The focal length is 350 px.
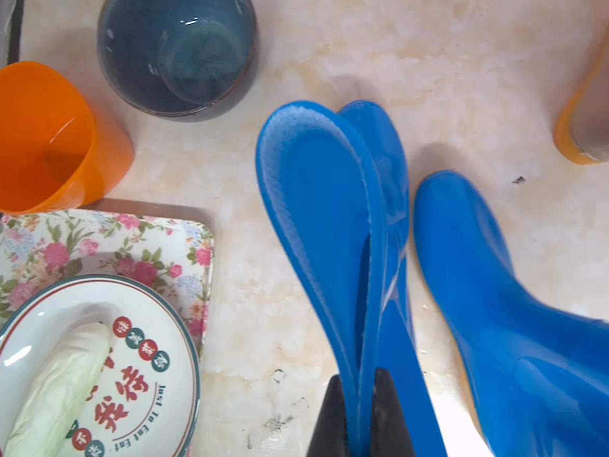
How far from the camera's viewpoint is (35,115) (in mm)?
364

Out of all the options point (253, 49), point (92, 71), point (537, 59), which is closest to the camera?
point (253, 49)

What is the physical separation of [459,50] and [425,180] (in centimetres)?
14.0

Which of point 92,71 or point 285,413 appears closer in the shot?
point 285,413

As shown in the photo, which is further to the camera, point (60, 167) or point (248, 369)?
point (60, 167)

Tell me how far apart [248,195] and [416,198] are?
0.564ft

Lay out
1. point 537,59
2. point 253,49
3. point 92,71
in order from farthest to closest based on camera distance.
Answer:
point 92,71, point 537,59, point 253,49

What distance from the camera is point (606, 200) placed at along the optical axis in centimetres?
31.8

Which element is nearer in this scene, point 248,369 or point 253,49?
point 253,49

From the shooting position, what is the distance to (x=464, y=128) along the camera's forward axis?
1.111 ft

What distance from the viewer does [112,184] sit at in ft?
1.23

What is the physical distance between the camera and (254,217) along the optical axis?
366 millimetres

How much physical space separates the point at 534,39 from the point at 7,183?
530 mm

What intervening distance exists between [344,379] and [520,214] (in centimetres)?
33.1

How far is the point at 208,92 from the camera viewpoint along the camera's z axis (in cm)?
36.3

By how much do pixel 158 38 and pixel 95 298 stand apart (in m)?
0.24

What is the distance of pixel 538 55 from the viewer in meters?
0.33

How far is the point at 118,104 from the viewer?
0.39 meters

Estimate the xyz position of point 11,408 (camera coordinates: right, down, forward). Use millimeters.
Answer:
(-263, 152, 372)

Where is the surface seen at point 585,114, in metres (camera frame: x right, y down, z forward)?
(0.258, -0.097, 0.280)

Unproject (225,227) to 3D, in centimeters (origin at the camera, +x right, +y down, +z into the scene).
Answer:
(-7.8, -0.2, 37.1)

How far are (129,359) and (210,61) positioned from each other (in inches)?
11.31

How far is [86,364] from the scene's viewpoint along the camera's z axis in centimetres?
33.8
